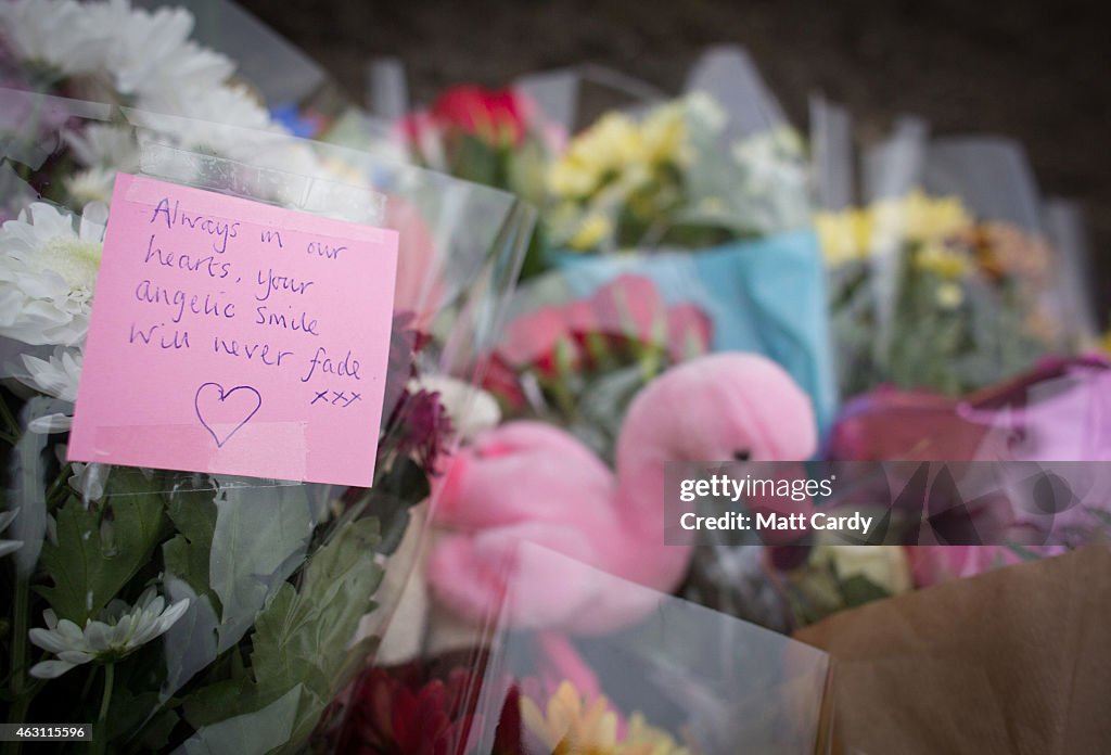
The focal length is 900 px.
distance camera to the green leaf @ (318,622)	24.3cm.
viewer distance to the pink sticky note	23.8cm.
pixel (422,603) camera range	31.0cm.
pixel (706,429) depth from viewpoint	32.4cm.
